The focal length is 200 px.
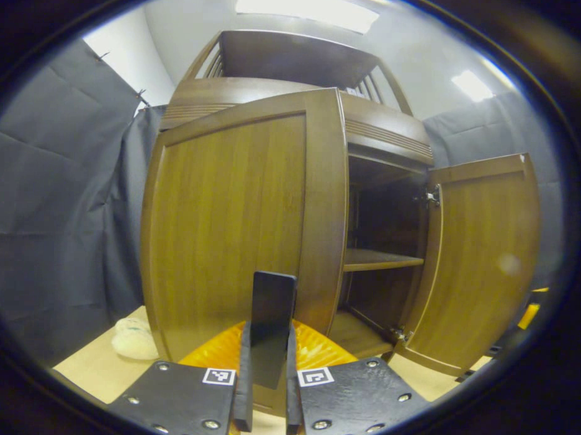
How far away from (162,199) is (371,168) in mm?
432

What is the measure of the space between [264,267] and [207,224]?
8.2cm

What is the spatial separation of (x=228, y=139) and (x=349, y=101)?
1.019ft

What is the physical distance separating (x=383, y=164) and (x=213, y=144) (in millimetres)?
340

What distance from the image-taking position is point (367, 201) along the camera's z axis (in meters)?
0.655

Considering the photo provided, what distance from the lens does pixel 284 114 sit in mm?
201

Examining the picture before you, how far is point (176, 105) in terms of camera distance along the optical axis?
26.9cm

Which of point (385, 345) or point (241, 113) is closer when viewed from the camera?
point (241, 113)

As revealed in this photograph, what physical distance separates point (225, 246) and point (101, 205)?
3.664ft

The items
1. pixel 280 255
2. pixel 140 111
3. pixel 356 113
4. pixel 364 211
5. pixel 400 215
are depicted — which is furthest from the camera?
pixel 140 111

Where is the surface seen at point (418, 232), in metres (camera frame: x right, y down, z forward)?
(0.308, 0.037, 0.402)

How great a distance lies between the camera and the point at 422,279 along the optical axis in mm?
359

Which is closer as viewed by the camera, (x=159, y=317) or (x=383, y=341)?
(x=159, y=317)

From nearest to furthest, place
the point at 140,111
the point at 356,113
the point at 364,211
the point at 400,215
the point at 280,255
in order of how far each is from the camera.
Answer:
the point at 280,255 < the point at 356,113 < the point at 400,215 < the point at 364,211 < the point at 140,111

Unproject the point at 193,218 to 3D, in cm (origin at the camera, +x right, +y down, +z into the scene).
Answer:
(-11.0, 0.1, 20.7)

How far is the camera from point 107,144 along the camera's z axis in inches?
28.89

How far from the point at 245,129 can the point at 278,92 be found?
0.195 m

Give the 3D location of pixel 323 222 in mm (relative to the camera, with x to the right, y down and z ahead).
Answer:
(28, 5, 168)

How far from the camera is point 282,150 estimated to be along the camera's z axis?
0.645ft

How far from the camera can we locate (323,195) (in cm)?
17.2

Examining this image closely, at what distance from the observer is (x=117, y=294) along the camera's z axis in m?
0.721

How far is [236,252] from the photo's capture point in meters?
0.194

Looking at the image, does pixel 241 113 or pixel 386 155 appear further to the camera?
pixel 386 155
